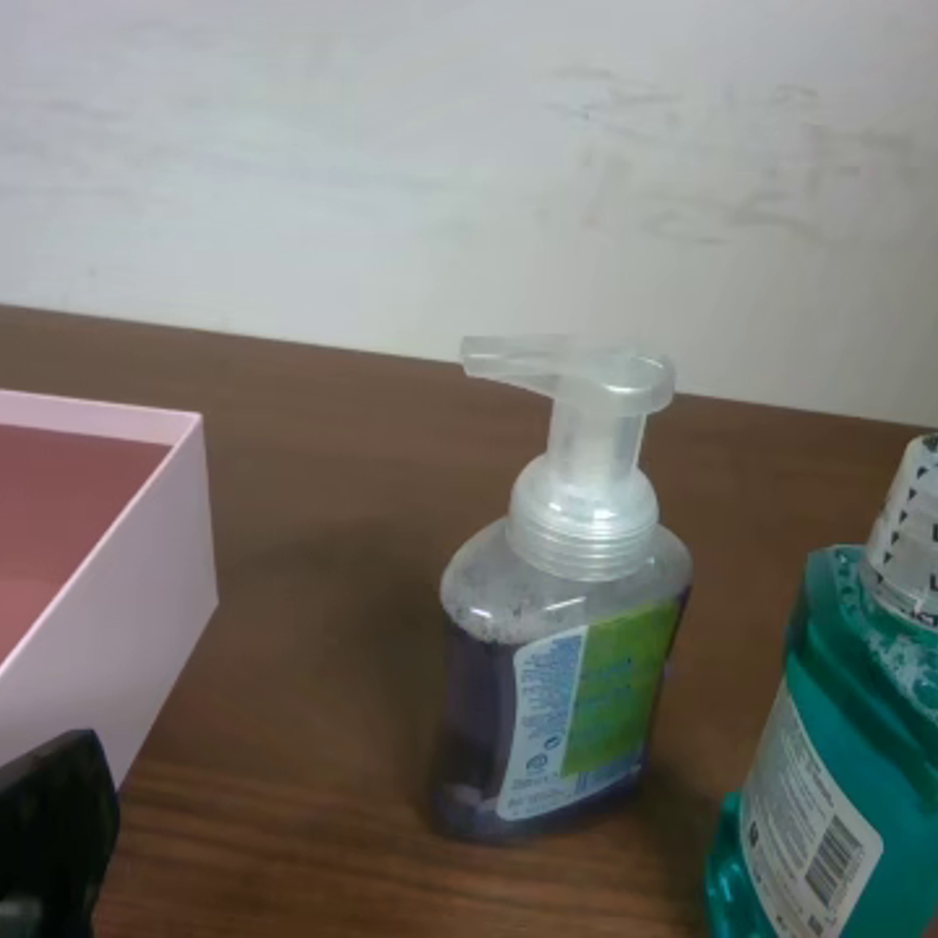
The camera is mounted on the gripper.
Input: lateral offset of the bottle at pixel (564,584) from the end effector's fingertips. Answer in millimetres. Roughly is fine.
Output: Right: 12 mm
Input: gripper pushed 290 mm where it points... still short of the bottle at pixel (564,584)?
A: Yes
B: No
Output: B
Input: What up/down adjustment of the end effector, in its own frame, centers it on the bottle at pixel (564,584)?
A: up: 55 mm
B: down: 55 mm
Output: B
